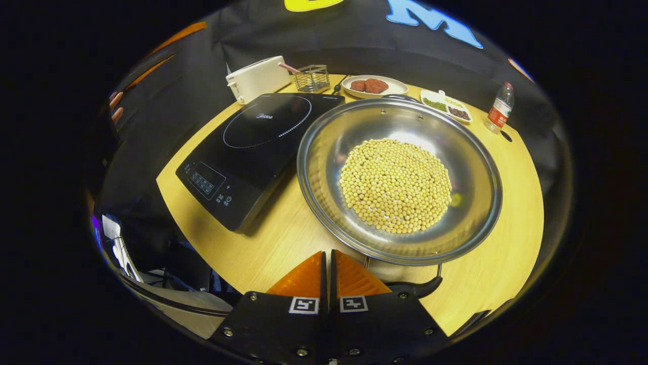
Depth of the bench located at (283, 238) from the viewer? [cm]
20.2 cm
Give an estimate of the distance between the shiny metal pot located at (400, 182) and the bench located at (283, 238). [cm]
18.1 cm
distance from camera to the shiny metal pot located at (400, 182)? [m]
0.209 m
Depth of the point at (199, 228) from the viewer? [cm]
21.7 cm
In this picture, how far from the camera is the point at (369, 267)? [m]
0.171 m
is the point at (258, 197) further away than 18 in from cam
Nope
